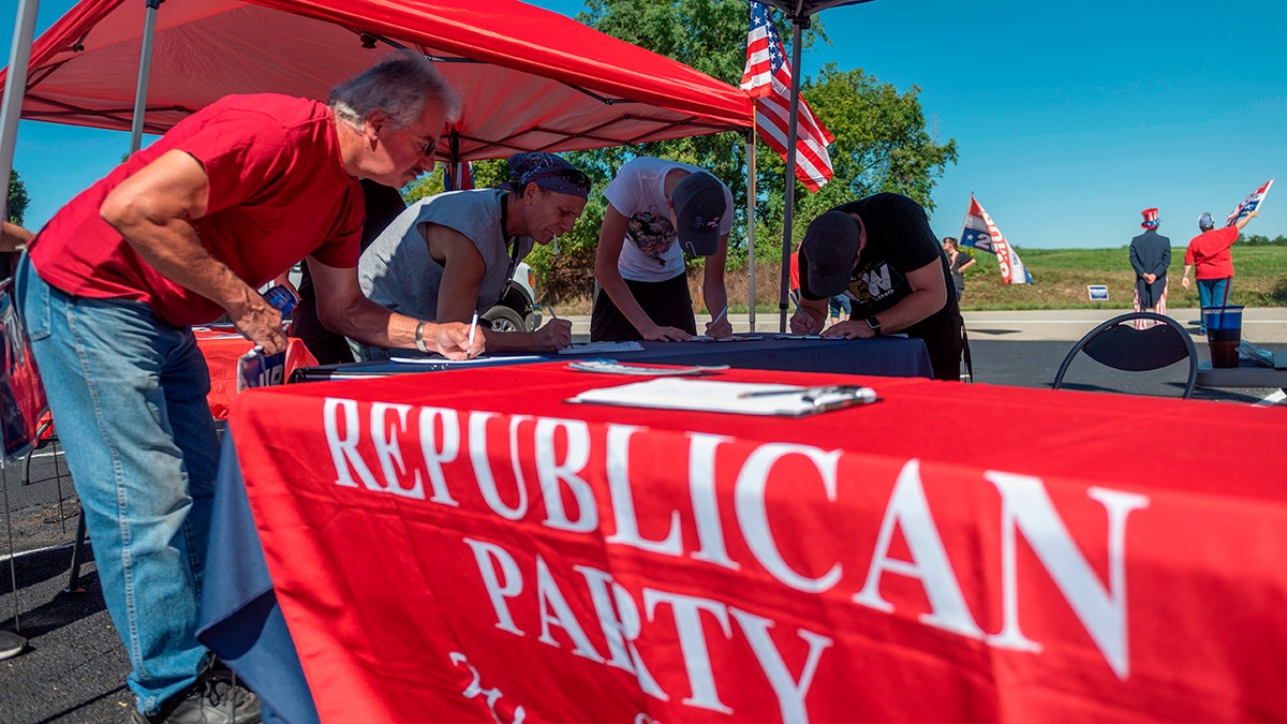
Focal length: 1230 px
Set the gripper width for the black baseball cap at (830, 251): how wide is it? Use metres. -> 0.15 m.
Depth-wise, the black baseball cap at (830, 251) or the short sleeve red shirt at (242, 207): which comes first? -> The short sleeve red shirt.
